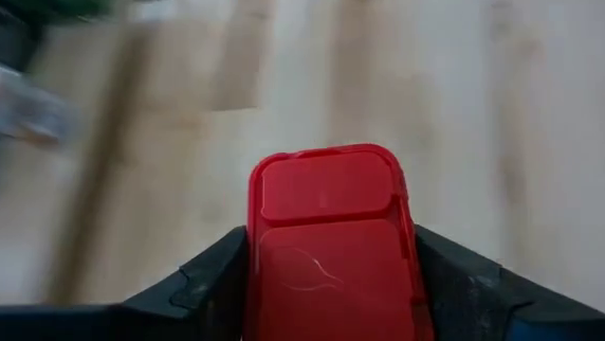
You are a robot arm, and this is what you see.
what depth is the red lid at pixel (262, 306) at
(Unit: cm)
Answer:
8.5 centimeters.
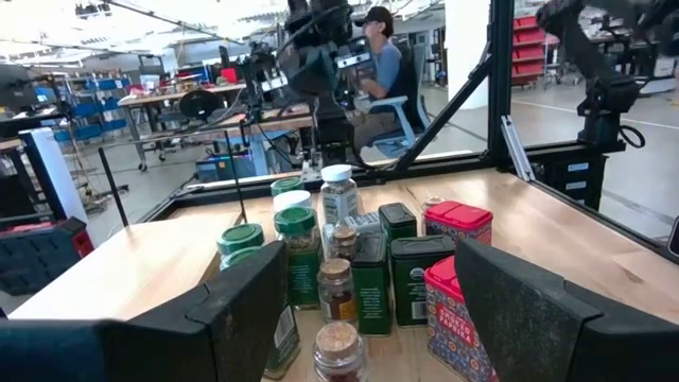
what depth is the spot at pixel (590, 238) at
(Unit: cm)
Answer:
44.7 centimeters.
